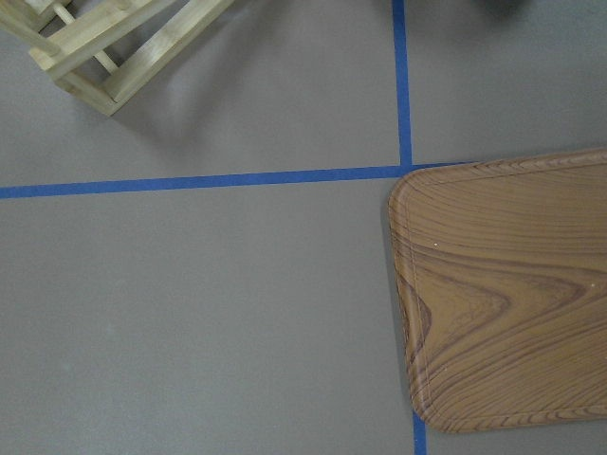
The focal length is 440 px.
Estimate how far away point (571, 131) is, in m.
0.364
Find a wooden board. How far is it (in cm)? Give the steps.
Pixel: (500, 241)
Endpoints: (495, 161), (522, 425)
Apparent span = √((522 − 495)² + (425 − 161)²) = 265 px
Actual span ≈ 21.2 cm
Distance = focal length × actual span ÷ apparent span = 440 × 21.2 ÷ 265 = 35.2 cm
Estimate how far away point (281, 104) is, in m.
0.377
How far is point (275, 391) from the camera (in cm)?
37.3
